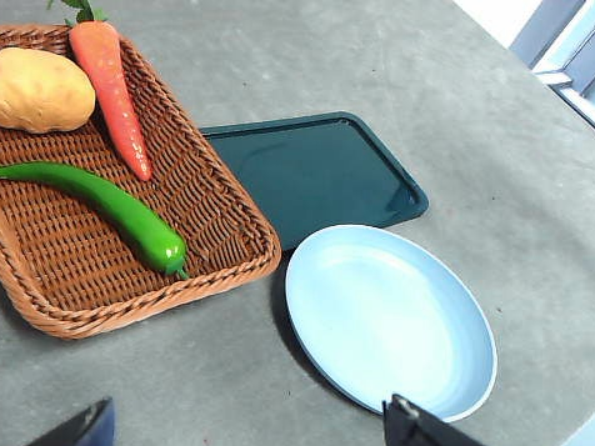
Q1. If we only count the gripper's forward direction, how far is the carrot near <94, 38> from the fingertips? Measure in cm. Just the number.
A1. 40.7

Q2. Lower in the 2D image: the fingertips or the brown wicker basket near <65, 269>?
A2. the fingertips

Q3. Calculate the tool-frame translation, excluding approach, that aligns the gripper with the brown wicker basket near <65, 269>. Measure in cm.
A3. 13.4 left, 5.0 down

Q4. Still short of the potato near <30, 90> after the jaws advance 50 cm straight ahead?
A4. no

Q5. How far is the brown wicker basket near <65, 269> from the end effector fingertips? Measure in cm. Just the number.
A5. 31.0

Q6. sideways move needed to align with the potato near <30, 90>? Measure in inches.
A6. 6.6 left

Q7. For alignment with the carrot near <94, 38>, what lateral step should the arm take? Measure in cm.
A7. 13.1 left

